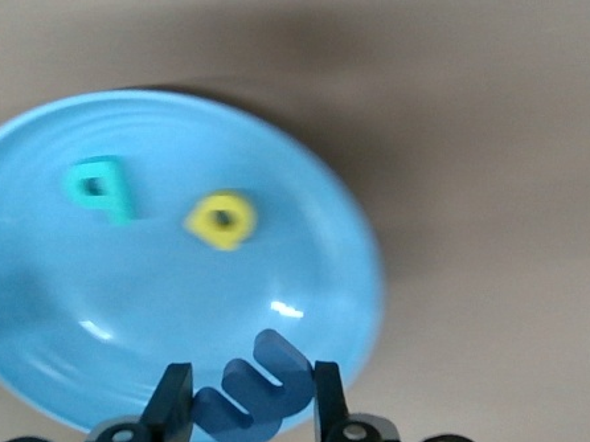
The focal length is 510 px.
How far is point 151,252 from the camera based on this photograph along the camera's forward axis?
0.802 feet

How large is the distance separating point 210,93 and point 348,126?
0.197 feet

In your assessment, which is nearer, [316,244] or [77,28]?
[77,28]

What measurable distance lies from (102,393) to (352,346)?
0.449 ft

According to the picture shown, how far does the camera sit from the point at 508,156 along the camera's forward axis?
0.746ft

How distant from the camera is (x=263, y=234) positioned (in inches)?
9.38

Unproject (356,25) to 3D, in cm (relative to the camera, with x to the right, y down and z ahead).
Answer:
(2.4, -7.7, 19.9)

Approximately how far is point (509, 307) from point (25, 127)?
0.242 metres

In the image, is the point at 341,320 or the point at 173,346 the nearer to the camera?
the point at 341,320

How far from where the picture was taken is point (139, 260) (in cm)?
24.6

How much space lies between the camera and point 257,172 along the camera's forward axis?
0.220 m

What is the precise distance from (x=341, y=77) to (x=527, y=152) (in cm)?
9.0

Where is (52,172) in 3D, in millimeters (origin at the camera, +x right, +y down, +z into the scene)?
(-107, -21, 221)

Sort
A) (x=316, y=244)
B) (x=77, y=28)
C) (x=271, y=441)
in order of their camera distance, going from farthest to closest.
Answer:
(x=271, y=441), (x=316, y=244), (x=77, y=28)

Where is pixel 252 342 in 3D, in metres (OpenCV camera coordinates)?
(-0.022, 0.062, 0.268)

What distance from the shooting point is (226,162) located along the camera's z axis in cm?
21.9

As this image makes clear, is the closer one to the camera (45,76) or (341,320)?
(45,76)

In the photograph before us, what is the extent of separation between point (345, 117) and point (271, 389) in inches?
4.64

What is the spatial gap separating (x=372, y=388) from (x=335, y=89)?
6.84 inches

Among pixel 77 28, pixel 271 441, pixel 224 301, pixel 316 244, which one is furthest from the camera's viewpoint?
pixel 271 441

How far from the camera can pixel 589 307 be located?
0.269 meters

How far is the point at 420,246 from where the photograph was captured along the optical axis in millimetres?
249

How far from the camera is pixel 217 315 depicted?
262mm
